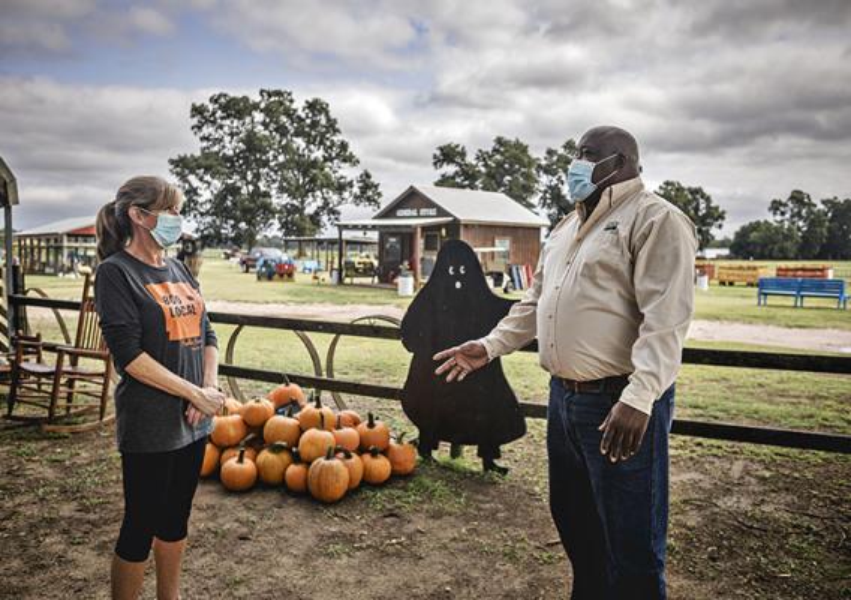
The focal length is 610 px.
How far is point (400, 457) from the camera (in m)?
4.477
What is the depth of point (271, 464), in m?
4.324
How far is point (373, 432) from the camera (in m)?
4.539
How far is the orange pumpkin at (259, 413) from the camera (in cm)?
466.4
